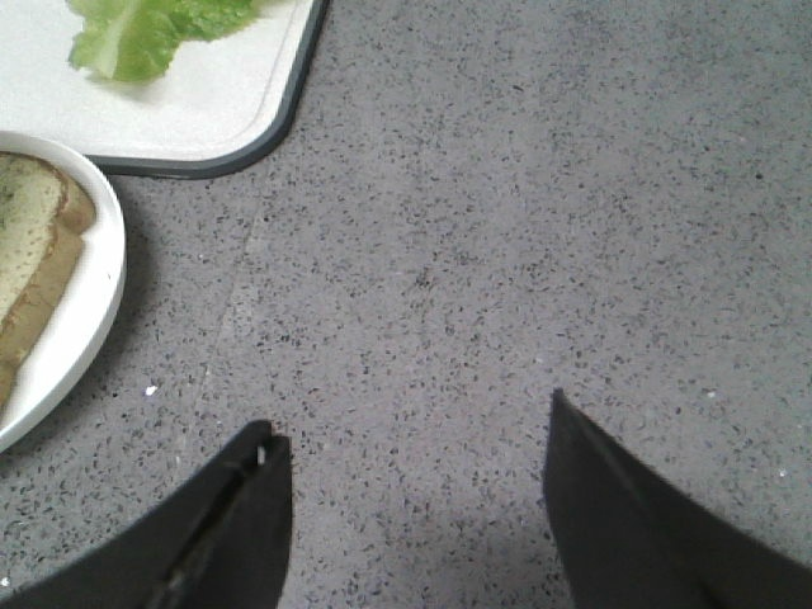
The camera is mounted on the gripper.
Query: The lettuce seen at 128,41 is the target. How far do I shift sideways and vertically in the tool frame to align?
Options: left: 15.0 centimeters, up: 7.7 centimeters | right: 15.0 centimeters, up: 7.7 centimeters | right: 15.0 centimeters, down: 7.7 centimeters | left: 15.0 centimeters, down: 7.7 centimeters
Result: left: 15.0 centimeters, up: 7.7 centimeters
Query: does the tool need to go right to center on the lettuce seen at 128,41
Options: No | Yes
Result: No
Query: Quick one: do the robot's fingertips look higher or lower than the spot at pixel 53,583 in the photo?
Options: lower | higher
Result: higher
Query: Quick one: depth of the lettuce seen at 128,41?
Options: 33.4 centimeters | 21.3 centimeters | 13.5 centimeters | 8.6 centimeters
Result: 33.4 centimeters
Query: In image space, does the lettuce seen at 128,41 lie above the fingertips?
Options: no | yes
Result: yes
